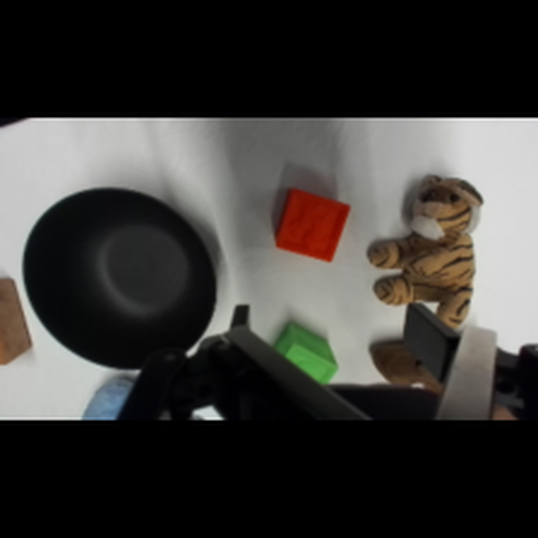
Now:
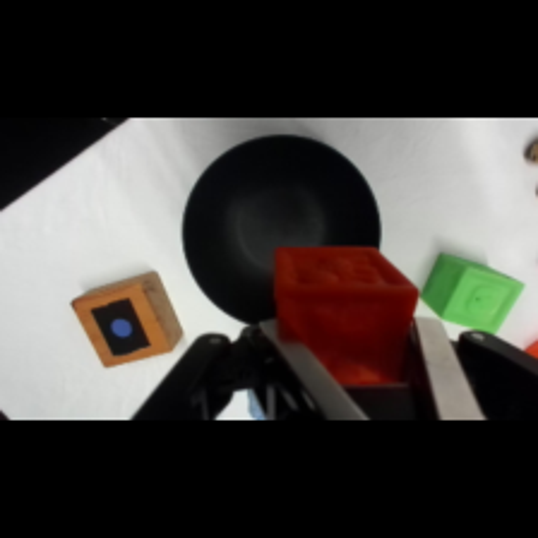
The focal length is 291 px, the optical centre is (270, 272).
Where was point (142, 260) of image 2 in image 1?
[0, 265]
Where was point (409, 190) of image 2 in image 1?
[270, 261]
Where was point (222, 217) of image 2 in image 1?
[86, 244]
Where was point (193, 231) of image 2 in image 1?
[40, 255]
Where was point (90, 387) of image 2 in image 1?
out of view
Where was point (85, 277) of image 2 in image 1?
out of view
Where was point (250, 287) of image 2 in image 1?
[104, 316]
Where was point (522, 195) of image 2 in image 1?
[362, 288]
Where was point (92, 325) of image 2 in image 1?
out of view
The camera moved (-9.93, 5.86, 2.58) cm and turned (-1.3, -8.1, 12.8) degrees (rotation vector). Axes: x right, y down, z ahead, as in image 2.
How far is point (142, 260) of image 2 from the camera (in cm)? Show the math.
In image 1: (0, 265)
Lens distortion: small
With the camera's turn undone = (0, 265) rotated by (1.3, 8.1, -12.8) degrees = (72, 309)
Disparity in x = 72 − 142 = -70 px
Pixels from centre = 72 − 270 = -198 px
Depth = (focal length × move right − pixels from centre × move ahead) / disparity = (291 × (-9.93) − (-198) × 2.58) / (-70) = (-2889.63 − (-510.84)) / (-70) = -2378.79 / (-70) = 34.0 cm
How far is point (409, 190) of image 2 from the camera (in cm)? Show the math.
In image 1: (270, 261)
Lens distortion: small
With the camera's turn undone = (270, 261) rotated by (1.3, 8.1, -12.8) degrees = (308, 250)
Disparity in x = 308 − 409 = -101 px
Pixels from centre = 308 − 270 = 38 px
Depth = (focal length × move right − pixels from centre × move ahead) / disparity = (291 × (-9.93) − 38 × 2.58) / (-101) = (-2889.63 − 98.04) / (-101) = -2987.67 / (-101) = 29.6 cm
